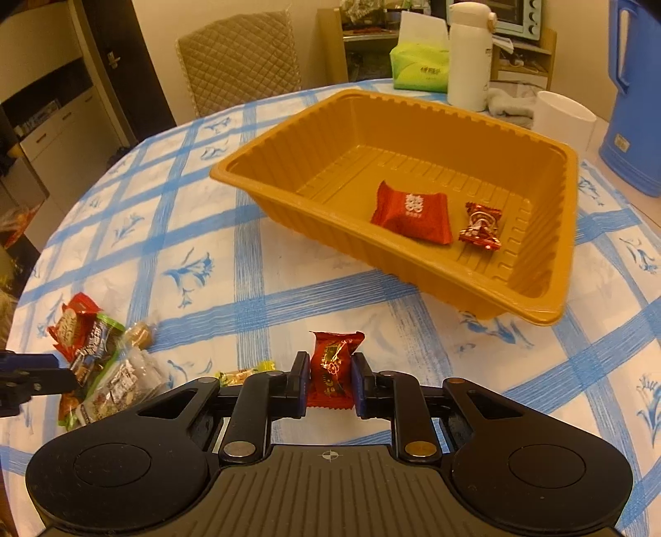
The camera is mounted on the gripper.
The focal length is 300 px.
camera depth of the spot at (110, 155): 218 centimeters
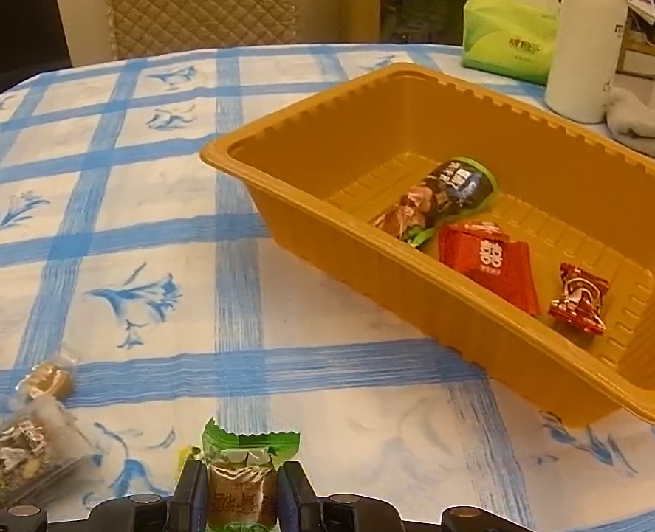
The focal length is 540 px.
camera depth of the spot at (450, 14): 137 centimeters
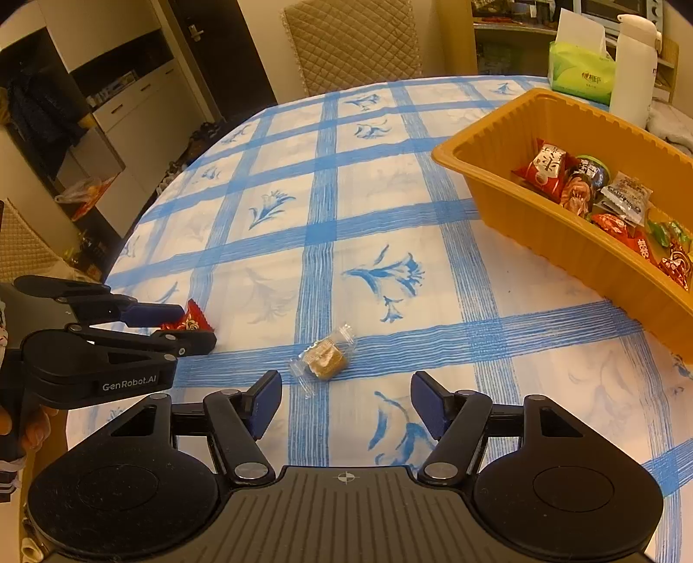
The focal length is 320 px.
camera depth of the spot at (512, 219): 20 centimeters
